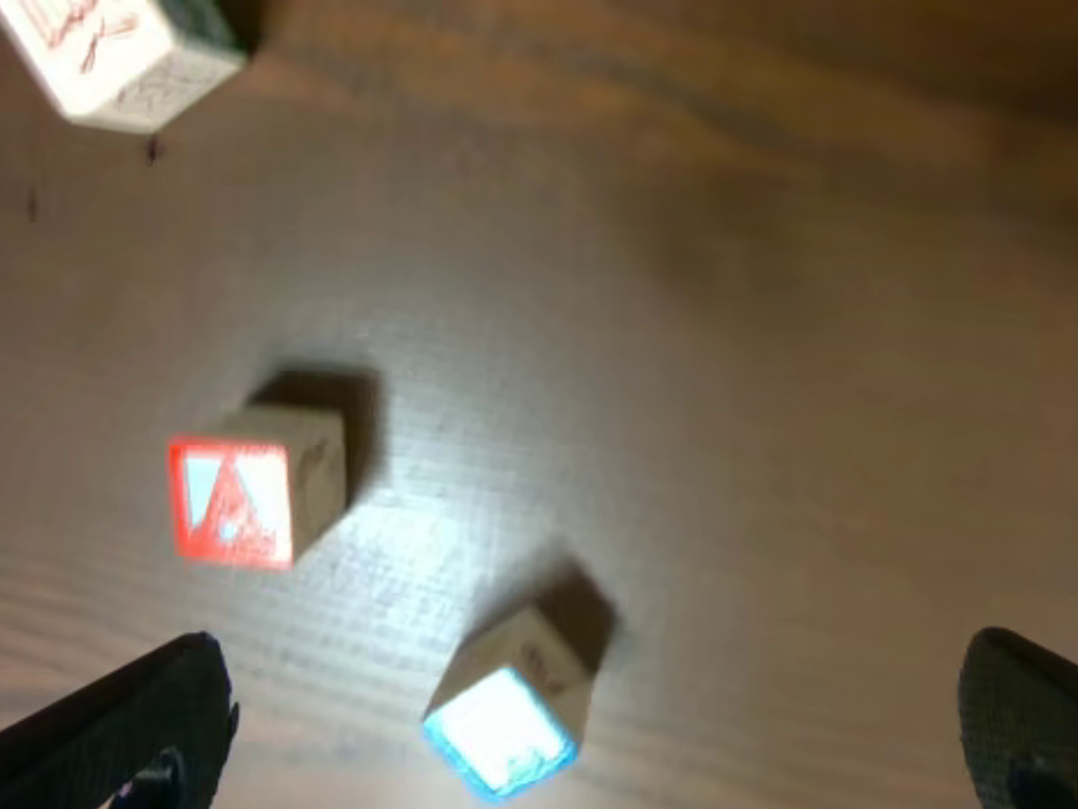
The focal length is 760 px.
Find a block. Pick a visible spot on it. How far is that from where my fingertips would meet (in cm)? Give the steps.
Where the fingertips would meet: pixel (582, 690), depth ≈ 9.5 cm
Block: pixel (253, 467), depth ≈ 17.0 cm
Ahead = object depth − fingertip depth = 17.0 − 9.5 = 7.5 cm
Right of the fingertips ≈ -7.5 cm
Down from the fingertips ≈ -2.3 cm
Total distance = √(ahead² + right² + down²) = √(7.5² + (-7.5)² + (-2.3)²) = 10.9 cm
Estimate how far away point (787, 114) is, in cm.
16.5
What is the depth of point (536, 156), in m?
0.173
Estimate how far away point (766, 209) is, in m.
0.171
